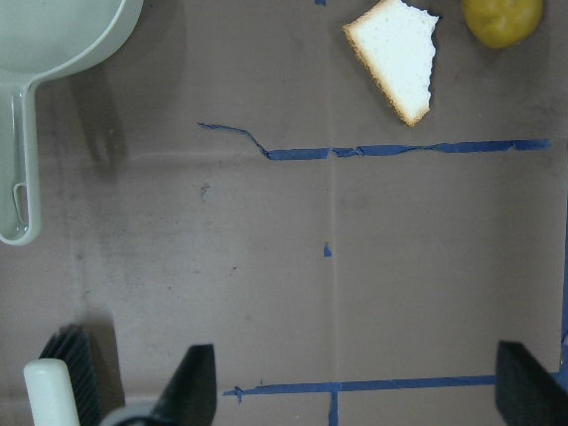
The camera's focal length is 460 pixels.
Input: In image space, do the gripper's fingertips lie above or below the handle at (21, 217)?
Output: Below.
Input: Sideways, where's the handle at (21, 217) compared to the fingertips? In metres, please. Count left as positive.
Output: 0.245
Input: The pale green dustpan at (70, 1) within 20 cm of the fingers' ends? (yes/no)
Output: No.
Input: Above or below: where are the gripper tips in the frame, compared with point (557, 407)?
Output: Above.
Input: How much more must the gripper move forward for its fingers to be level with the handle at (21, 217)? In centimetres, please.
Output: 20.0
